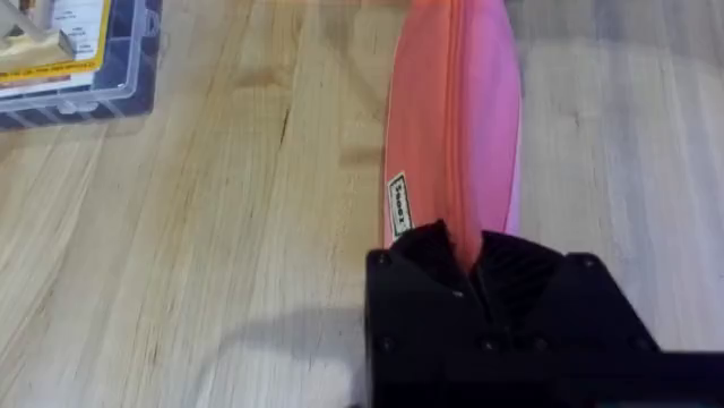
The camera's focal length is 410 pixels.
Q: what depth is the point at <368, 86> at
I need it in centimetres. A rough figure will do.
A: 32 centimetres
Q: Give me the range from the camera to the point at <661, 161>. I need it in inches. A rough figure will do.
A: 11 inches
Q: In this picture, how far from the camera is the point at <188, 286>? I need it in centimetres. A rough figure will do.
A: 27 centimetres
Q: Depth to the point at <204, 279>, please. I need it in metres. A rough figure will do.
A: 0.27 metres
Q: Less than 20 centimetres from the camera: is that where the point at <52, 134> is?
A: no
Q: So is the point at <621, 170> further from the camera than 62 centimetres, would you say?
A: no
